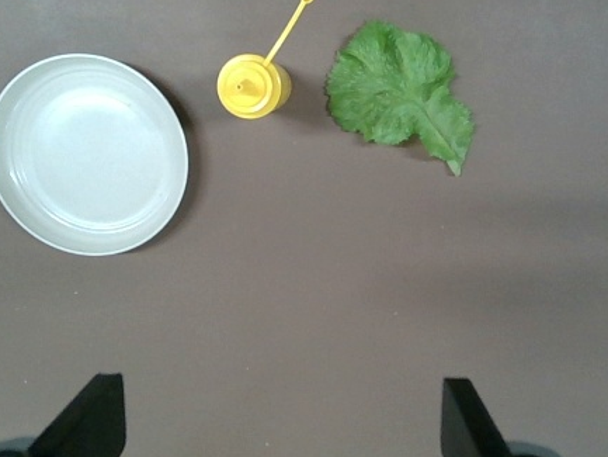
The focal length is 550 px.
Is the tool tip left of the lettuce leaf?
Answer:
yes
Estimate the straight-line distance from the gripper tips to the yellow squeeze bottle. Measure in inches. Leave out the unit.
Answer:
10.5
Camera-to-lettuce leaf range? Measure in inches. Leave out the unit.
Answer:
20.7
